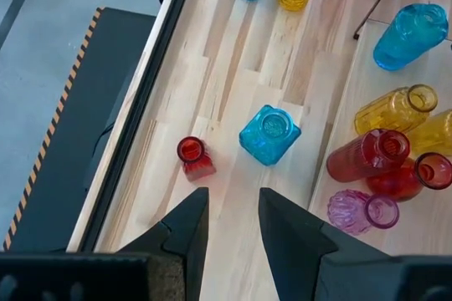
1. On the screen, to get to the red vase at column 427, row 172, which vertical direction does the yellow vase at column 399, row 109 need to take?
down
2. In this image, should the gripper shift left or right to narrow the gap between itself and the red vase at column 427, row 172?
right
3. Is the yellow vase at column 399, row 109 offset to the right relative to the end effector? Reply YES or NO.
YES
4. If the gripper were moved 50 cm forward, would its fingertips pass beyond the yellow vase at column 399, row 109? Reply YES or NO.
YES
